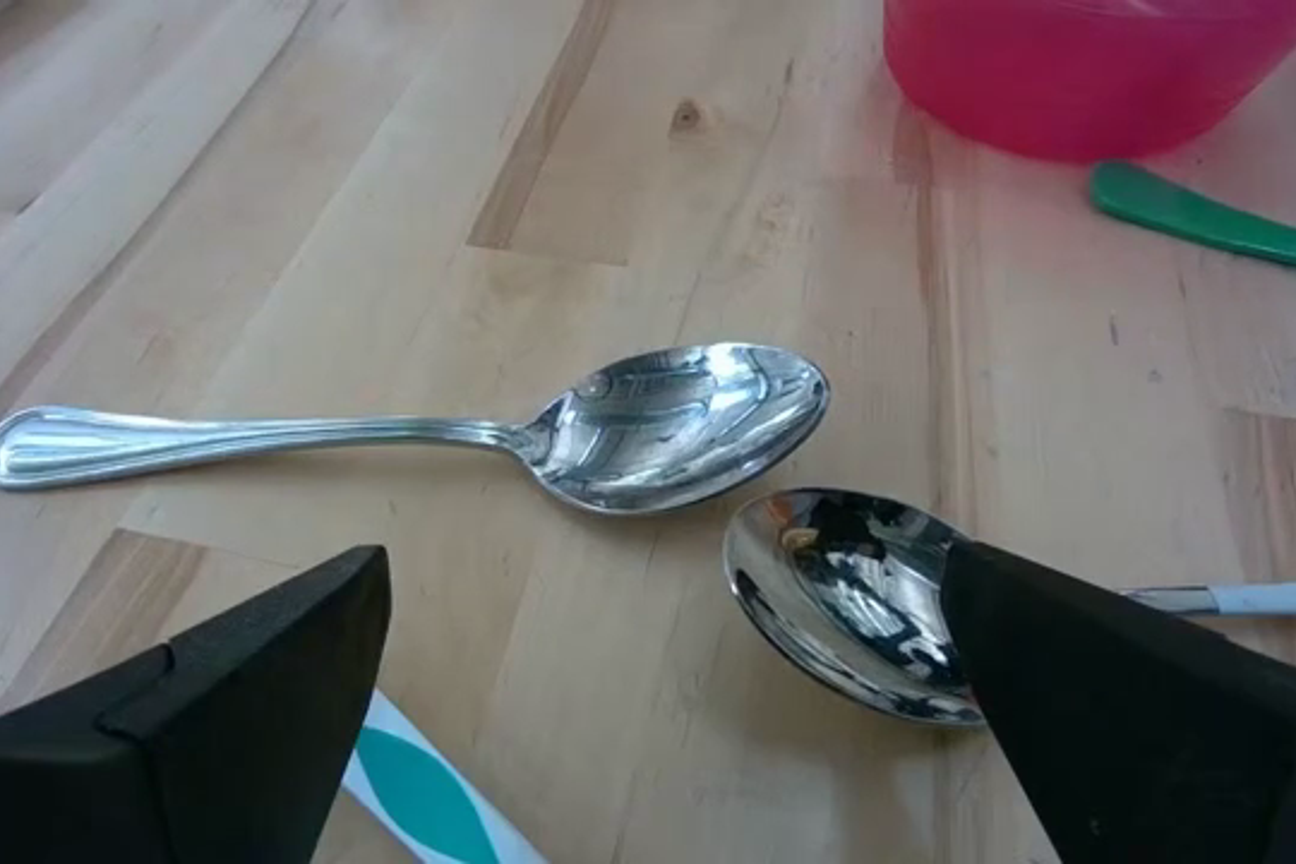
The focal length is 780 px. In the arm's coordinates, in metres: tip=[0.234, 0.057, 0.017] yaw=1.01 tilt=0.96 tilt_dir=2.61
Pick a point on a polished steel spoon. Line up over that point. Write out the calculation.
Polished steel spoon: pixel (423, 438)
Where the gripper would land: (662, 668)
Gap right in the picture ~ -0.049 m
Gap up in the picture ~ 0.050 m
Picture right, in the arm's axes = (cos(yaw), sin(yaw)) = (cos(1.01), sin(1.01)) = (0.532, 0.847)
Picture up, in the arm's axes = (-sin(yaw), cos(yaw)) = (-0.847, 0.532)
Move = gap right * picture right + gap up * picture up = -0.049 * (0.532, 0.847) + 0.050 * (-0.847, 0.532) = (-0.068, -0.015) m
Target = tip + move = (0.234, 0.057) + (-0.068, -0.015) = (0.166, 0.042) m
Length of the move = sqrt((-0.068)**2 + (-0.015)**2) = 0.070 m
Already lined up (within 0.02 m)? 0.070 >= 0.02, so no
